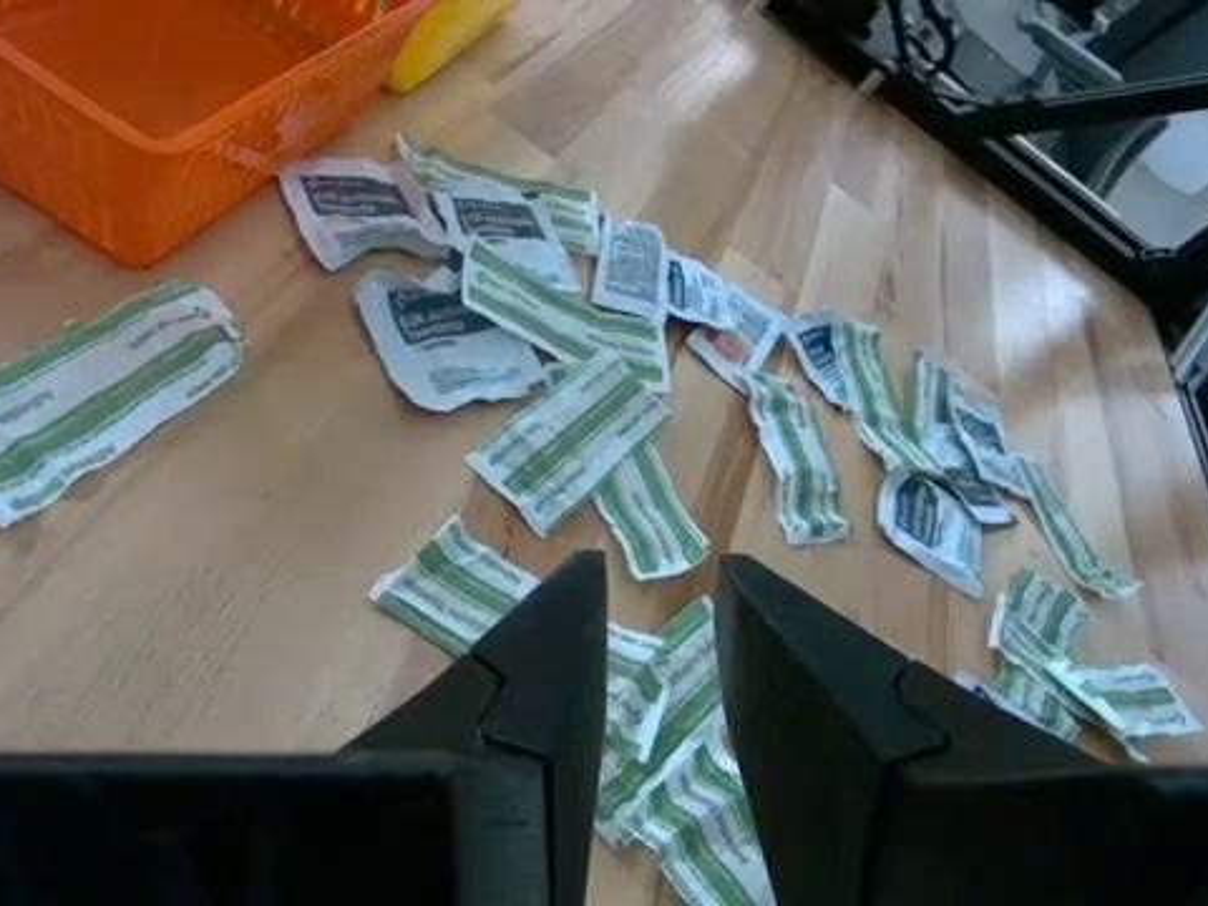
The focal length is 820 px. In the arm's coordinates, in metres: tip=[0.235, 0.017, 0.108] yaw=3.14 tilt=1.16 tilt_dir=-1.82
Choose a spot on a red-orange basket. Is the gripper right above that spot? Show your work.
Red-orange basket: at (18, 84)
Spot straight below the gripper: (397, 837)
Offset right in the image: about -0.130 m
Offset up in the image: about 0.124 m
Image right, in the arm's axes = (cos(yaw), sin(yaw)) = (cos(3.14), sin(3.14)) = (-1.000, 0.002)
Image up, in the arm's axes = (-sin(yaw), cos(yaw)) = (-0.002, -1.000)
Move = offset right * image right + offset up * image up = -0.130 * (-1.000, 0.002) + 0.124 * (-0.002, -1.000) = (0.130, -0.124) m
Goal = tip + move = (0.235, 0.017) + (0.130, -0.124) = (0.365, -0.107) m
Distance to move = sqrt(0.130^2 + (-0.124)^2) = 0.180 m
Lined up (within 0.02 m)? 0.180 >= 0.02, so no
